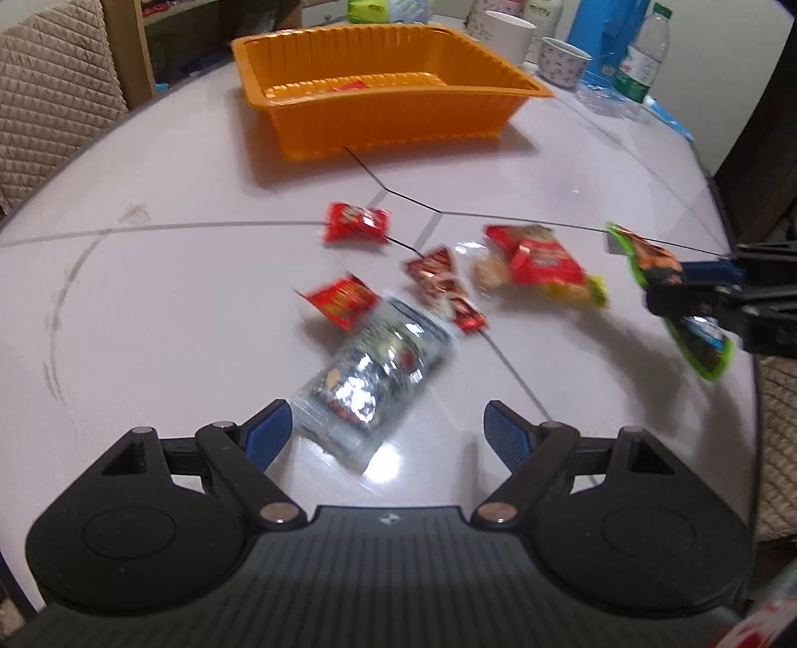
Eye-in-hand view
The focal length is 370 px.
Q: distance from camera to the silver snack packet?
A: around 16.8 centimetres
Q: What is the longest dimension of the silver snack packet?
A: around 8.7 centimetres
